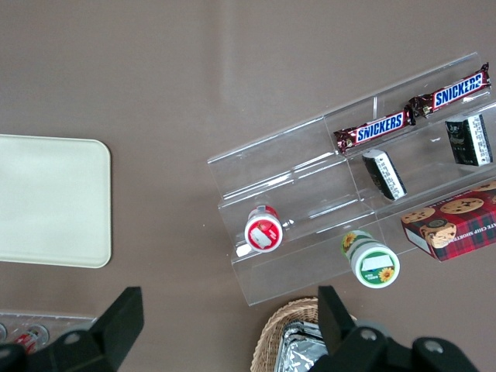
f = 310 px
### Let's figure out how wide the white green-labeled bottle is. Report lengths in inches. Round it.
2

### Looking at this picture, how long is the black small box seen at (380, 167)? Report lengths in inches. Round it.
3

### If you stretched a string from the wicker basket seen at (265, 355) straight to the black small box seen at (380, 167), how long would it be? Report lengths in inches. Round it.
16

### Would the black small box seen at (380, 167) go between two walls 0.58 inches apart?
no

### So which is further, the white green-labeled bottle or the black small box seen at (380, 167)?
black small box

